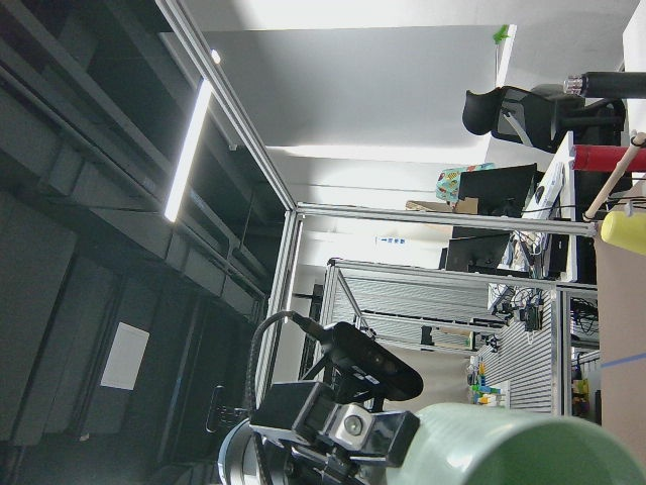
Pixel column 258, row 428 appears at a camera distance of 10.1 inches.
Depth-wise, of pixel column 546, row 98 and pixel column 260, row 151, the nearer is pixel column 260, row 151.
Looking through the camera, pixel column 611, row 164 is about 46.1 inches away.
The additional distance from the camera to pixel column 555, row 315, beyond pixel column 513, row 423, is 67.7 inches.
